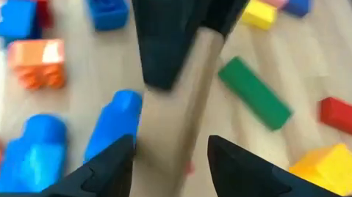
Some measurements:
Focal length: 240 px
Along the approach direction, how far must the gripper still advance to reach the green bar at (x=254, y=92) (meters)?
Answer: 0.111 m in the pointing direction.
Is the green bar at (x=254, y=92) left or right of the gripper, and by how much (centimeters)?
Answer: Roughly 8.4 cm to the right.
